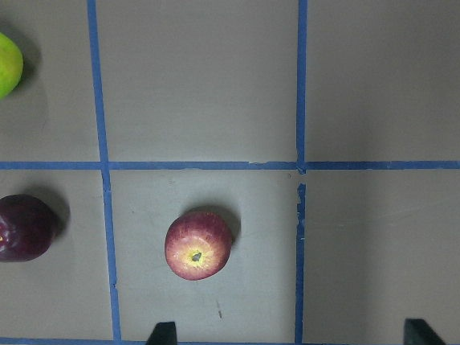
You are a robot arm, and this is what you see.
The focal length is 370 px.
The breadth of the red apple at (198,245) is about 7.2cm.
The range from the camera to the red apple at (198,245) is 40.0cm.
